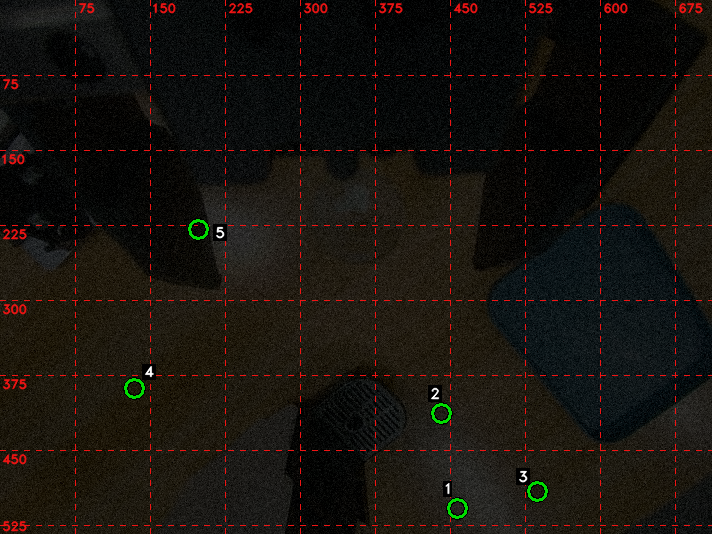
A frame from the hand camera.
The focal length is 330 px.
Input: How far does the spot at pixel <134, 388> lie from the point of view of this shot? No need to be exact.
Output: 373 mm from the camera.
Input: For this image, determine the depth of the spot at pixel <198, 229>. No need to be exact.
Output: Close to 110 mm.
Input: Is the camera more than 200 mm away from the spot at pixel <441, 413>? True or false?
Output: true
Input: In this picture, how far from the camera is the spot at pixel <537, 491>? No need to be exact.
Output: 387 mm from the camera.
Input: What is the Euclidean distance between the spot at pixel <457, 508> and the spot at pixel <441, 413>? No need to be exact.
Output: It comes to 135 mm.
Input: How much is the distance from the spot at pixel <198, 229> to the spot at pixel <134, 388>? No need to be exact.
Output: I get 367 mm.
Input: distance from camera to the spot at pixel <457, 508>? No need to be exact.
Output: It's roughly 395 mm from the lens.
